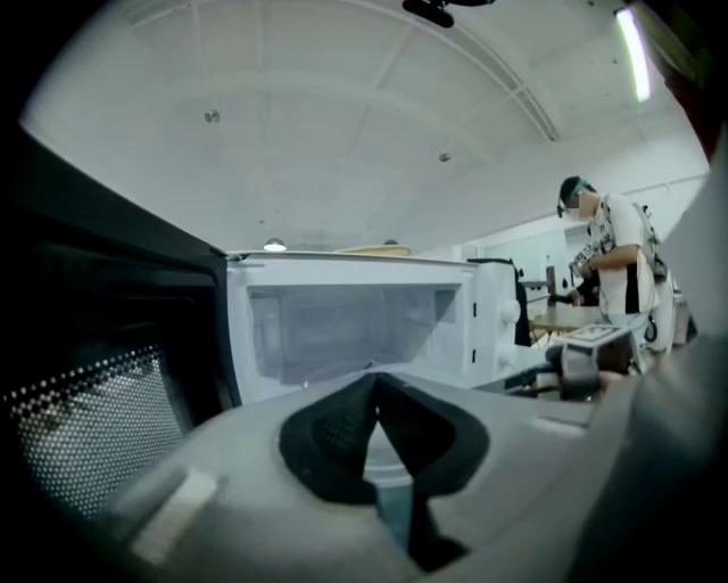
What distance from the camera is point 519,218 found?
237.3 cm

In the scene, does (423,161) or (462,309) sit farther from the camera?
(423,161)

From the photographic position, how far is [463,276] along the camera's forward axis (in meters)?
0.246

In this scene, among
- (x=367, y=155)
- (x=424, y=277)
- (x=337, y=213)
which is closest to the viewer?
(x=424, y=277)

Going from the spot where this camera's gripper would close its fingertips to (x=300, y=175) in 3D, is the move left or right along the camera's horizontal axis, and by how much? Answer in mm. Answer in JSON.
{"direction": "left", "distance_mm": 1424}

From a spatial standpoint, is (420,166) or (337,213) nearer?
(420,166)

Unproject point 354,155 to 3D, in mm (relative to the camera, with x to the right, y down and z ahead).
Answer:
(-292, -2491, 2735)

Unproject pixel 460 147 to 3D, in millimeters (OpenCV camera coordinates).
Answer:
(1655, -2602, 2418)

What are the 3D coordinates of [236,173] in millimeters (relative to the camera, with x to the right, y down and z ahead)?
(-2631, -2266, 2495)

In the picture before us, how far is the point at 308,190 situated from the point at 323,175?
556 millimetres

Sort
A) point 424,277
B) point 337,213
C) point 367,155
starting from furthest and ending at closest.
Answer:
point 337,213 > point 367,155 > point 424,277

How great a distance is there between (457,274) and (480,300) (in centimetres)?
6.2

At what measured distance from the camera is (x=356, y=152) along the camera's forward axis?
2654 mm

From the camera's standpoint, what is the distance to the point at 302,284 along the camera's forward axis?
0.528 feet

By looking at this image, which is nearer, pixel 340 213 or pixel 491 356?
pixel 491 356

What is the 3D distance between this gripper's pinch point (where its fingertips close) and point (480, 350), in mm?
232

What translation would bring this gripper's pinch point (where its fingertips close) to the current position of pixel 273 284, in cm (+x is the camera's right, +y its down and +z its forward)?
(-9.9, -5.8, 4.0)

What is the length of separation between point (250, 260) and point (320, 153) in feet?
11.626

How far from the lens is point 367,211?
178.20 inches

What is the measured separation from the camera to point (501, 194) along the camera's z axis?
8.436ft

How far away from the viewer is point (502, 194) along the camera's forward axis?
2551 mm

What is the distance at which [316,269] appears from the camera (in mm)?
166

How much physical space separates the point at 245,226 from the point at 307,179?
2.381 metres

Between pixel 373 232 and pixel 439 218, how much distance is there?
227.4cm

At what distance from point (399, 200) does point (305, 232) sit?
3.047 metres

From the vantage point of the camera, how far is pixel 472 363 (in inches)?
10.11

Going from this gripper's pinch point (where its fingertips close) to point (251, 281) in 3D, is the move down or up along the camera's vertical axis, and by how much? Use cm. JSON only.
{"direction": "up", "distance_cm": 6.0}
